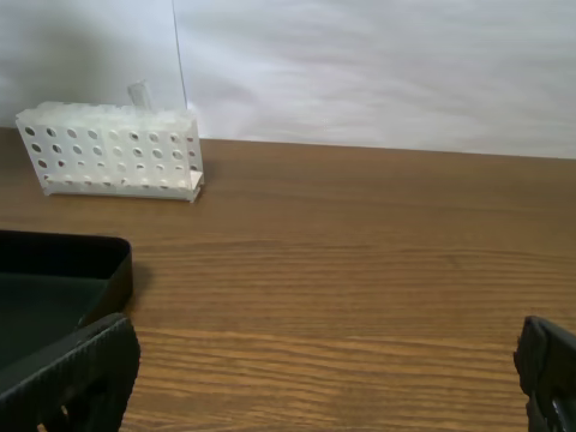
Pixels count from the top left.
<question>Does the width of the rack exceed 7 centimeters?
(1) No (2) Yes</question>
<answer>2</answer>
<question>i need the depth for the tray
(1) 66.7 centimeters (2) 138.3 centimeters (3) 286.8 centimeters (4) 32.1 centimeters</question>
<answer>4</answer>
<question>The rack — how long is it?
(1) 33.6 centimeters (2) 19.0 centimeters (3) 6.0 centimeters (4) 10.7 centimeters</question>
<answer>2</answer>
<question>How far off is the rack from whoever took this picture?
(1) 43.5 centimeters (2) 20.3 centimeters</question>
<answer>1</answer>
